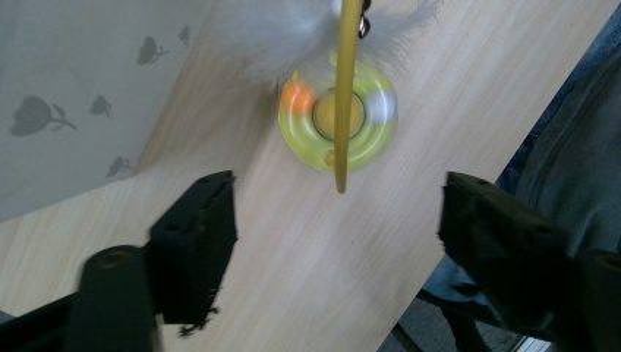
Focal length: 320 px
Operator: From where this photo was taken, how far away is the grey-printed white fabric bin wall near (72, 94), in centimetres?
Robot: 15.3
